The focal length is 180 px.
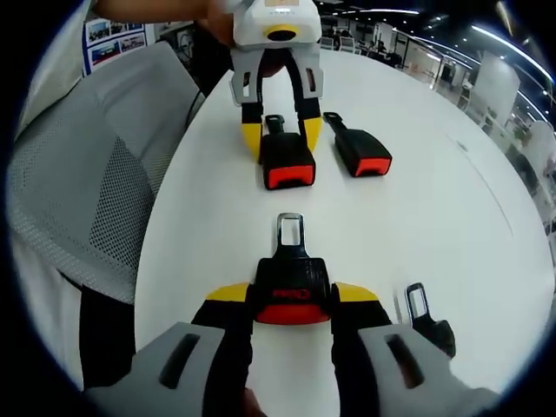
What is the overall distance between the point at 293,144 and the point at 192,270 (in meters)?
0.156

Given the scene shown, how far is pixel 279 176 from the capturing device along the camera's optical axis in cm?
17.1

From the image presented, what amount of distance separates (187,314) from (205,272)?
40 mm

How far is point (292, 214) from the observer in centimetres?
16.7

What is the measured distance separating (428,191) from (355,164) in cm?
12.5

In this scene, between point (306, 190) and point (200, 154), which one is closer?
point (306, 190)

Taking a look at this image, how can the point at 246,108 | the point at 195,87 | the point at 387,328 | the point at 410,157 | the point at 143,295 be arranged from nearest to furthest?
the point at 387,328 < the point at 143,295 < the point at 246,108 < the point at 410,157 < the point at 195,87

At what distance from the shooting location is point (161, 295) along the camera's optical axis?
118 mm

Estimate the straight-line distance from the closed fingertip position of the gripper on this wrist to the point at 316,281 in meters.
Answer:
0.026

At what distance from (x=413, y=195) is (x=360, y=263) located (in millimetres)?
124

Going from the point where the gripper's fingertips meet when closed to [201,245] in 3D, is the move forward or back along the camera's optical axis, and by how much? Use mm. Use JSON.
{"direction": "forward", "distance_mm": 24}

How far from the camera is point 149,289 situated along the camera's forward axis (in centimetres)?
11.9

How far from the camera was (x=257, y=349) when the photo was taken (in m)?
0.100

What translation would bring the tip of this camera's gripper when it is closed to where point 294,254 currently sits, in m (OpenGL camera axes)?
(0.004, 0.026, -0.013)

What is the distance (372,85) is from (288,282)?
1.922 feet

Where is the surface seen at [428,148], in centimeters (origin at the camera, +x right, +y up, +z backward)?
(27.8, 11.3, -25.7)

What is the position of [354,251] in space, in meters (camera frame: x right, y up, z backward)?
(0.061, -0.038, -0.148)

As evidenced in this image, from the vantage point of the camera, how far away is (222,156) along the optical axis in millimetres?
220

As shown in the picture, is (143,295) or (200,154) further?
(200,154)

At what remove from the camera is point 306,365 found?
9.3cm

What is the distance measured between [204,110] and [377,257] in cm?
37.4

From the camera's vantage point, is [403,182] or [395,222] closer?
[395,222]

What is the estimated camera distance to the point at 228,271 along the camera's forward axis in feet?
0.447

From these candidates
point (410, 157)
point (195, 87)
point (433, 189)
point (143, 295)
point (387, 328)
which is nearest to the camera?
point (387, 328)

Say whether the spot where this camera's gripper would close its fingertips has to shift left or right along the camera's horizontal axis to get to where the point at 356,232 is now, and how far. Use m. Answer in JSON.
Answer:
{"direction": "right", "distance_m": 0.064}

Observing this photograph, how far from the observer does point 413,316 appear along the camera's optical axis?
0.347ft

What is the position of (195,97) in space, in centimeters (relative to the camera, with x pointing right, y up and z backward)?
(-19.1, 24.2, -31.9)
